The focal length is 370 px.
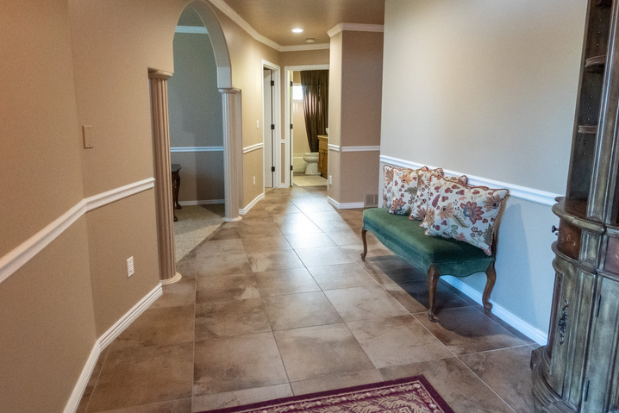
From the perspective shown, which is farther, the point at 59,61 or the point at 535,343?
the point at 535,343

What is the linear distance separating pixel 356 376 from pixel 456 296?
128 centimetres

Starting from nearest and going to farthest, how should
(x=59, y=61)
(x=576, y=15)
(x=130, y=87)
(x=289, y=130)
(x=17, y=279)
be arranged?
(x=17, y=279) → (x=59, y=61) → (x=576, y=15) → (x=130, y=87) → (x=289, y=130)

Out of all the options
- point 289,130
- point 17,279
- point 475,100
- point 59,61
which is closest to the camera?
point 17,279

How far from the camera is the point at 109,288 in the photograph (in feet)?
7.19

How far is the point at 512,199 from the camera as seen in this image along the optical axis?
2.43m

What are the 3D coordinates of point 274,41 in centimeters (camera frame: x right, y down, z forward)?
(-60, -276, 598)

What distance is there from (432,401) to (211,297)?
1606 millimetres

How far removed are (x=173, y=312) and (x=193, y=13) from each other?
146 inches

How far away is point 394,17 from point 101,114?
290cm

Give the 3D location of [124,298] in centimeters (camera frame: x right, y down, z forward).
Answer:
(-118, 57, 236)

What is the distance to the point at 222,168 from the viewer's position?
5664mm

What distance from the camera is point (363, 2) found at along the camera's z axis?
3890 mm

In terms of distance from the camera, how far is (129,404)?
1.78 m

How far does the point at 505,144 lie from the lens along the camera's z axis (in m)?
2.41

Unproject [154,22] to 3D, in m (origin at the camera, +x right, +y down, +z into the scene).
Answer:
(-1.07, -1.27, 2.41)

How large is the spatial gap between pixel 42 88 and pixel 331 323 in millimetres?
2008

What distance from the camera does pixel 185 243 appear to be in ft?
12.9

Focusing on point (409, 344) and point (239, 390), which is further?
point (409, 344)

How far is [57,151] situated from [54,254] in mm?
436

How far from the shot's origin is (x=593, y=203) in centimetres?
146

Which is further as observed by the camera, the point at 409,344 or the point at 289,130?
the point at 289,130

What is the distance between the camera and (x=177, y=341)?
2.27 m
